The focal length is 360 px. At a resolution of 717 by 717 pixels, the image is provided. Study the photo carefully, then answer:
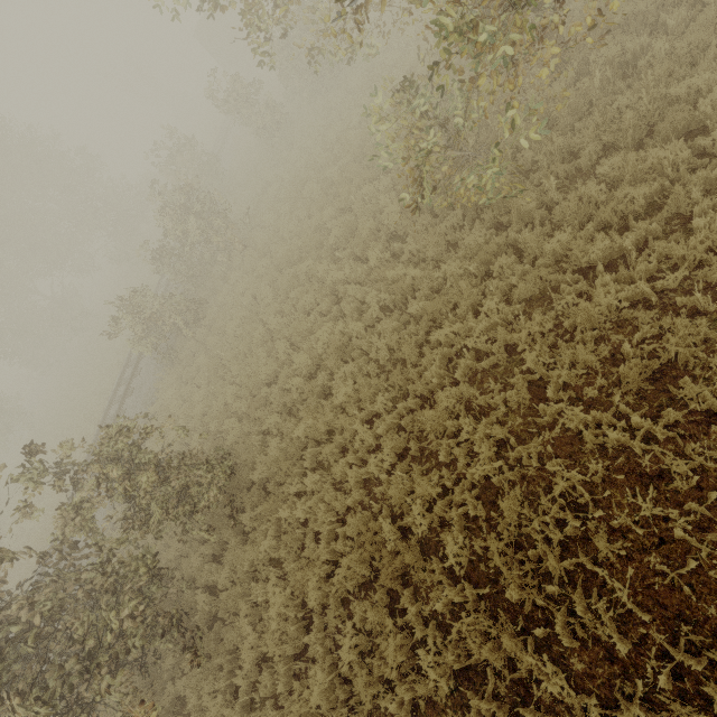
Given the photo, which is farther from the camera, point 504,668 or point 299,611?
point 299,611

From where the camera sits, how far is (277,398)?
976 centimetres

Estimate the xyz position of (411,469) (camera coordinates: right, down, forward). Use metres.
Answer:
(0.99, 2.08, 6.70)

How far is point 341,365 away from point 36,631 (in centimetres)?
691

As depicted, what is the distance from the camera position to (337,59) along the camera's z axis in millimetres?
9016

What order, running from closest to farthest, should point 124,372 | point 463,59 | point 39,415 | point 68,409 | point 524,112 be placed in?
point 524,112 < point 463,59 < point 124,372 < point 68,409 < point 39,415

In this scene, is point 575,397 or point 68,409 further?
point 68,409

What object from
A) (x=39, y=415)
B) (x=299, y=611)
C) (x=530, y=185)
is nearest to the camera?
(x=299, y=611)

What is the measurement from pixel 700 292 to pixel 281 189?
1496 cm

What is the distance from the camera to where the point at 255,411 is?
9820 mm

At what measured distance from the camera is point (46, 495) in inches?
763

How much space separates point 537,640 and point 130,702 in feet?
25.8

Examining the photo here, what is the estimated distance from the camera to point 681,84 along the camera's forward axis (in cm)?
599

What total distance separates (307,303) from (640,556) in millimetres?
8946

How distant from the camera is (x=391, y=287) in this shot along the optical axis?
8.52 m

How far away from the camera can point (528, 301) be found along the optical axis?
21.9 ft

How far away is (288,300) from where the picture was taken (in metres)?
11.8

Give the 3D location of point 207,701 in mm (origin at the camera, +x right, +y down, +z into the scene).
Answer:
(-3055, 6963, 7270)

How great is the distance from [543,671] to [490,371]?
4.15 m

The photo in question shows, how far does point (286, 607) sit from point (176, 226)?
14560 mm

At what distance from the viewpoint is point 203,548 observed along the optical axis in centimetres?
879

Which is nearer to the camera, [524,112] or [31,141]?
[524,112]
